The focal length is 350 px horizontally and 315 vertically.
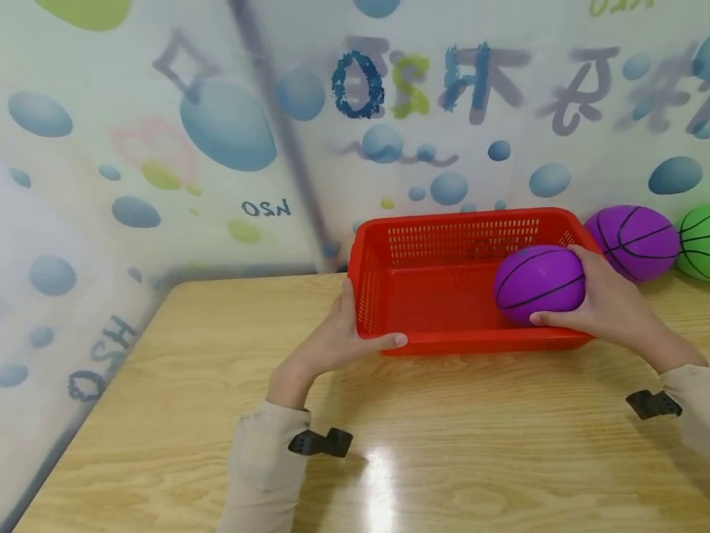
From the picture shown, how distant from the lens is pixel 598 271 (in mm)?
362

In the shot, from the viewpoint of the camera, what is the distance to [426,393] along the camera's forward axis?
0.457m

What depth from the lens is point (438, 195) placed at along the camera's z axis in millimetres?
552

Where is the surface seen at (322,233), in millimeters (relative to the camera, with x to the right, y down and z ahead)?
(-55, -62, 609)

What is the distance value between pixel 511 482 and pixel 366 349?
0.725 feet

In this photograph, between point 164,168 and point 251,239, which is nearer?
point 164,168

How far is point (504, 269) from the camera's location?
0.433m

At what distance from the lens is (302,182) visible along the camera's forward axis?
1.749ft

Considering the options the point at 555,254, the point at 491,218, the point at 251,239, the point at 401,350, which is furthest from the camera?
the point at 251,239

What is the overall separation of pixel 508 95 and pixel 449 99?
0.076 meters

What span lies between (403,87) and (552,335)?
419 mm

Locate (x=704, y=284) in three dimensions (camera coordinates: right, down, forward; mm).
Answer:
(543, 32, 489)

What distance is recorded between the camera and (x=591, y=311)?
0.350 metres

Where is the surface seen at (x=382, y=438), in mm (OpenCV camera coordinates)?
(34, 231, 426)

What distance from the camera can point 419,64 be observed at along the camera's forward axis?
0.425 meters

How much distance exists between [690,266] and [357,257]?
495 millimetres

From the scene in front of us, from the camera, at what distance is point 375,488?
15.24 inches

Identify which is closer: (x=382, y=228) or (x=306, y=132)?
(x=306, y=132)

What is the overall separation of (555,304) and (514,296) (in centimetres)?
4.8

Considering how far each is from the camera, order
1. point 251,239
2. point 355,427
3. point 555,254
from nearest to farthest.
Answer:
1. point 555,254
2. point 355,427
3. point 251,239

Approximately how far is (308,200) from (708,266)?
60.2 cm

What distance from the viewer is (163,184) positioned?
1.885ft

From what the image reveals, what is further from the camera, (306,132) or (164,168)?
(164,168)
